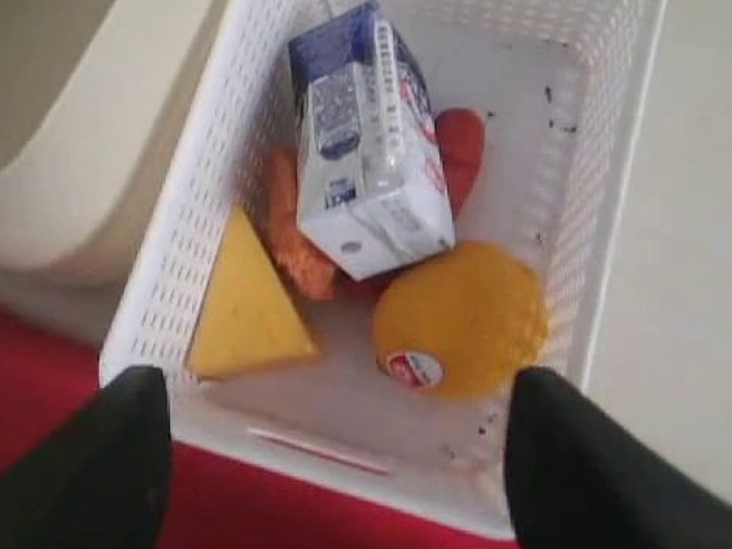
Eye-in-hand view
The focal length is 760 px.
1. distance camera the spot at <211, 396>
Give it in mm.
That's 305 mm.
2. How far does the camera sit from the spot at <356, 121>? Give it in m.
Close to 0.273 m.
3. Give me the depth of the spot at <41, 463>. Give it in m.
Depth: 0.087 m.
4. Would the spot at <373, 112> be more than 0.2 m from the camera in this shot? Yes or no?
Yes.
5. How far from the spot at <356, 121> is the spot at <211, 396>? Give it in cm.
It's about 12.3 cm.
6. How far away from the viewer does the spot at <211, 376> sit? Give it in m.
0.301 m, roughly.
